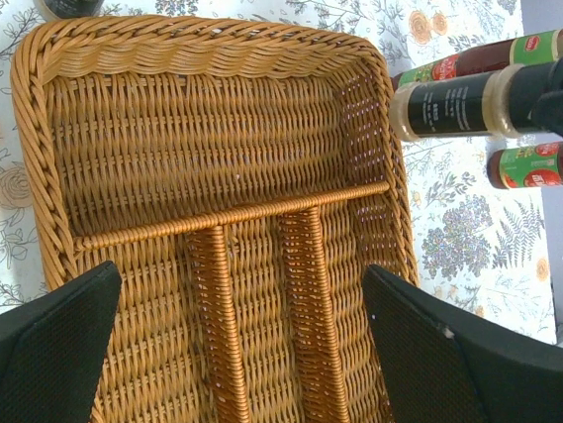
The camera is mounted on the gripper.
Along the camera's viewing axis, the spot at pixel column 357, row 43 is 35.6 centimetres out.
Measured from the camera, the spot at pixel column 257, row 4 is 37.3 centimetres away.
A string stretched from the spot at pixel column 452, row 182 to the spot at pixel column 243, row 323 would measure 33.1 centimetres.
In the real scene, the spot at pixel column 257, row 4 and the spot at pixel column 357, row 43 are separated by 9.5 centimetres, point to point.
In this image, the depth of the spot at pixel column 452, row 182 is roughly 53.7 centimetres.
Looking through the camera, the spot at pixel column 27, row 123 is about 21.0 centimetres away.
